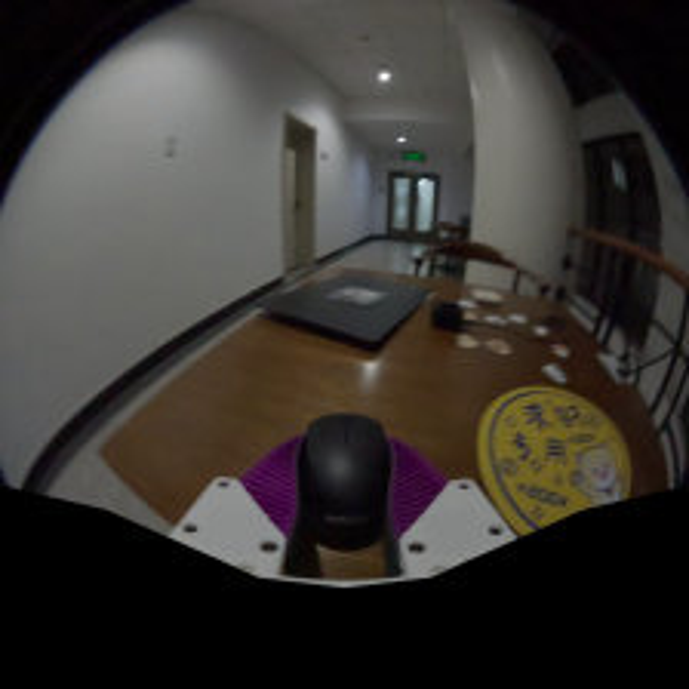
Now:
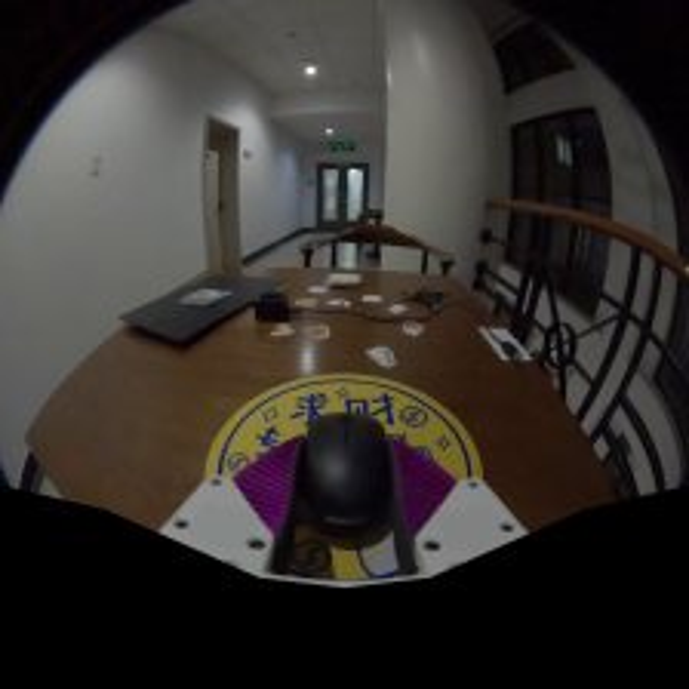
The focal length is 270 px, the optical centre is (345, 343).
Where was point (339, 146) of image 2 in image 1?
[410, 155]
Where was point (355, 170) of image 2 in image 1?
[425, 181]
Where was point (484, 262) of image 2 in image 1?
[563, 288]
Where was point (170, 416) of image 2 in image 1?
[410, 426]
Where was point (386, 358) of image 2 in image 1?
[559, 374]
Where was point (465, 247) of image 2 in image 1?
[549, 272]
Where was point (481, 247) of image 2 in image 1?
[562, 273]
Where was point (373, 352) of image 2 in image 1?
[548, 368]
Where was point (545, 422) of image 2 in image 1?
[646, 428]
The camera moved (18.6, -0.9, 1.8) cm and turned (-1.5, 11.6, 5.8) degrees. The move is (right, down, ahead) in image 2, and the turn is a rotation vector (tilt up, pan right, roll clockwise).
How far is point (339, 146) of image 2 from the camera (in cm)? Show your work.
Same point in image 1: (410, 155)
Lens distortion: too large to triangulate
Estimated depth ~ 516.6 cm
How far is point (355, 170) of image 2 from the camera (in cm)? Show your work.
Same point in image 1: (425, 181)
Lens distortion: too large to triangulate
Estimated depth ~ 546.3 cm
